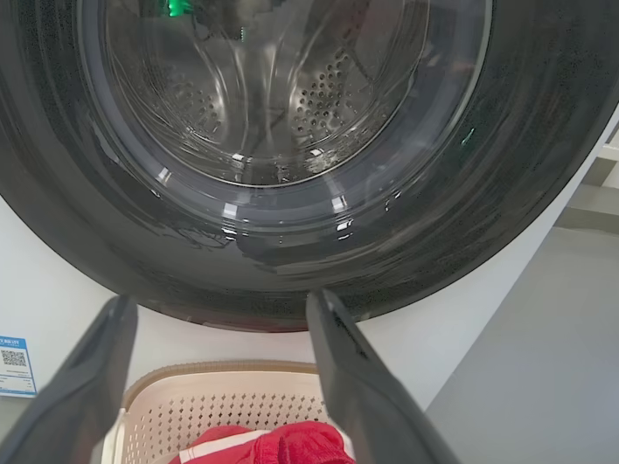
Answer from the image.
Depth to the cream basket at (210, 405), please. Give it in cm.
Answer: About 46 centimetres
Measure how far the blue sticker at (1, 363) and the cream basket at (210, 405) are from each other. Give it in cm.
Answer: About 24 centimetres
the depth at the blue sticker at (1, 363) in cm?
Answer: About 41 centimetres
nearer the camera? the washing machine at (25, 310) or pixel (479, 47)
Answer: Pixel (479, 47)
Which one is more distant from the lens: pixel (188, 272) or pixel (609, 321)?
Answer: Pixel (609, 321)
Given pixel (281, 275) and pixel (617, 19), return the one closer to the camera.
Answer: Pixel (617, 19)
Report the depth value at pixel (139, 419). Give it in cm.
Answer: About 40 centimetres
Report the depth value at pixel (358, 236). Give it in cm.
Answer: About 38 centimetres
